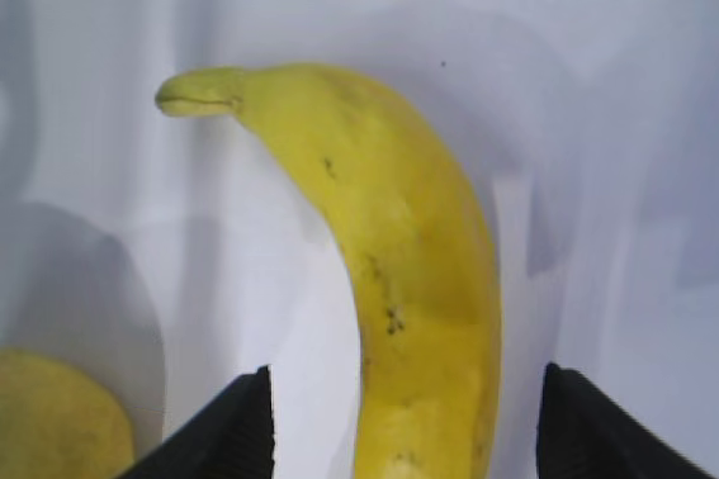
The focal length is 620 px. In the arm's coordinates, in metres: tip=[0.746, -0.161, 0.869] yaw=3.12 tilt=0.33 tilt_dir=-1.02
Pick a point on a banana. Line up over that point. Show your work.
Banana: pixel (412, 344)
Going straight down, the gripper lands at: (409, 397)
Error right in the image ≈ 0.001 m
Error up in the image ≈ 0.012 m
Image right, in the arm's axes = (cos(yaw), sin(yaw)) = (cos(3.12), sin(3.12)) = (-1.000, 0.022)
Image up, in the arm's axes = (-sin(yaw), cos(yaw)) = (-0.022, -1.000)
Move = error right × image right + error up × image up = 0.001 × (-1.000, 0.022) + 0.012 × (-0.022, -1.000) = (-0.001, -0.012) m
Goal = tip + move = (0.746, -0.161) + (-0.001, -0.012) = (0.745, -0.173) m
Length of the move = √((-0.001)² + (-0.012)²) = 0.012 m
Lined up to begin with (within 0.02 m)? 0.012 < 0.02, so yes
